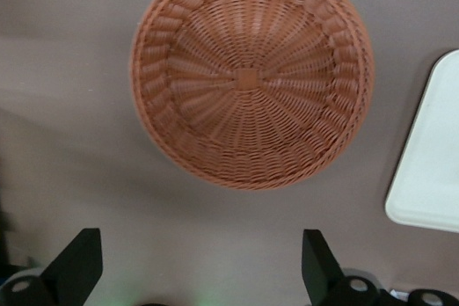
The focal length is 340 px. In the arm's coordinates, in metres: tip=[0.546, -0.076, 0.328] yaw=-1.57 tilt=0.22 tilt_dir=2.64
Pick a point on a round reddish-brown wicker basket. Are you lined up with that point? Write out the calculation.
Round reddish-brown wicker basket: at (251, 70)
Spot straight below the gripper: (244, 81)
Error right in the picture ≈ 0.009 m
Error up in the picture ≈ 0.014 m
Picture right, in the arm's axes = (cos(yaw), sin(yaw)) = (cos(-1.57), sin(-1.57)) = (0.001, -1.000)
Picture up, in the arm's axes = (-sin(yaw), cos(yaw)) = (1.000, 0.001)
Move = error right × picture right + error up × picture up = 0.009 × (0.001, -1.000) + 0.014 × (1.000, 0.001) = (0.014, -0.009) m
Target = tip + move = (0.546, -0.076) + (0.014, -0.009) = (0.560, -0.085) m
Distance to move = √(0.014² + (-0.009)²) = 0.017 m
Lined up (within 0.02 m)? 0.017 < 0.02, so yes
